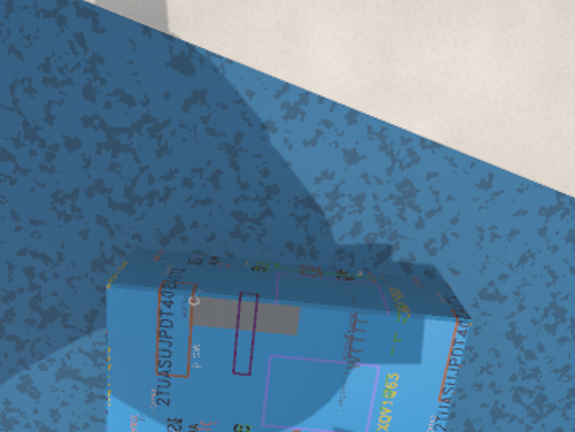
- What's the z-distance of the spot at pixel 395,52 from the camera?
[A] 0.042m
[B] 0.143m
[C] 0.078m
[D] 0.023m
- [B] 0.143m
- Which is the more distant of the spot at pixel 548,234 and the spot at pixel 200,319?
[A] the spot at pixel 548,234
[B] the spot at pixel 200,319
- [A] the spot at pixel 548,234
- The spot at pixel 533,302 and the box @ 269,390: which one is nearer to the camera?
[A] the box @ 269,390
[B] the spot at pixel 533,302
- [A] the box @ 269,390
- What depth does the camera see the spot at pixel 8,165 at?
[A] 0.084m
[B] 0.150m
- [B] 0.150m
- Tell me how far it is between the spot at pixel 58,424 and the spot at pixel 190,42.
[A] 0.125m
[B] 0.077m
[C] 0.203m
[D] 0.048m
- [A] 0.125m
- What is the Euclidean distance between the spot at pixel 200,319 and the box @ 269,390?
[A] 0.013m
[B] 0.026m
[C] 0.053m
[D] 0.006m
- [B] 0.026m
